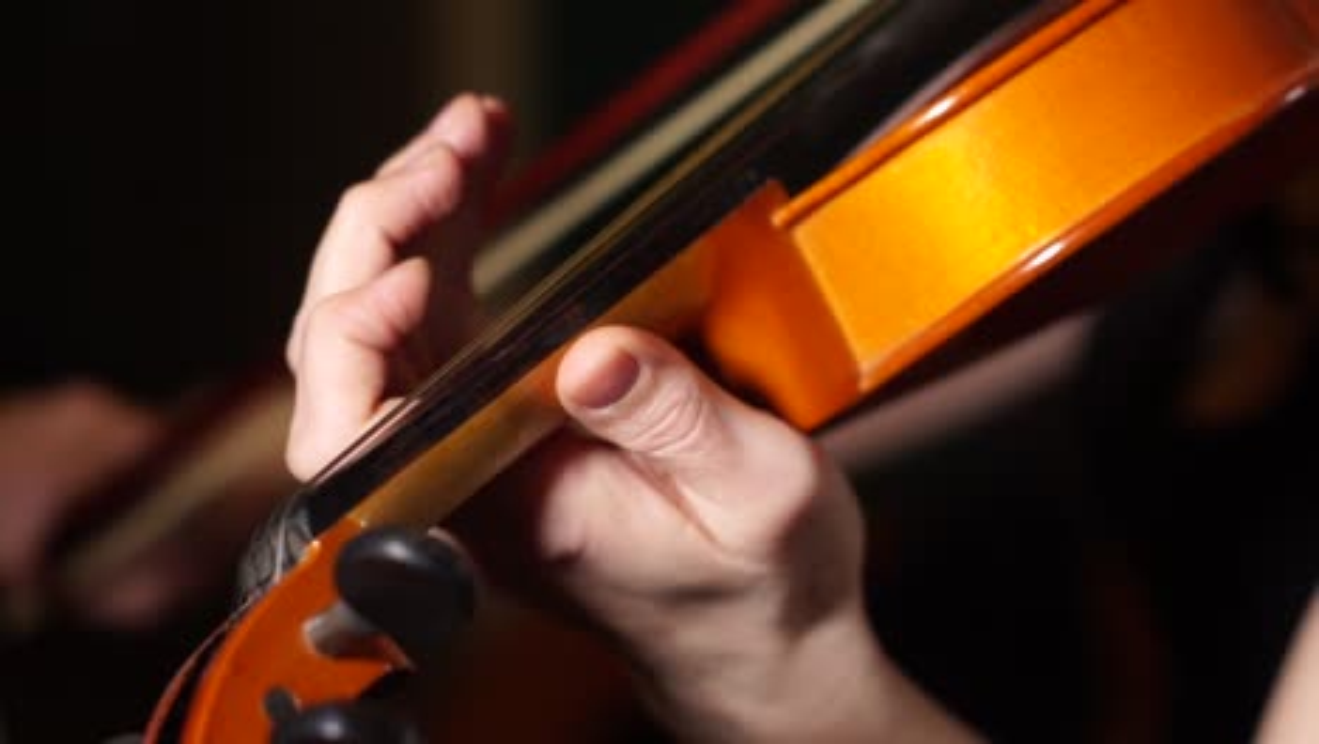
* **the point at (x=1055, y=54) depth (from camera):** 57.6 centimeters
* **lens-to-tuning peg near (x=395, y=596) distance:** 50.9 centimeters
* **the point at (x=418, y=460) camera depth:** 54.2 centimeters
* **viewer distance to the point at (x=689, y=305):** 57.3 centimeters
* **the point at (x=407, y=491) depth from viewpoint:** 54.4 centimeters
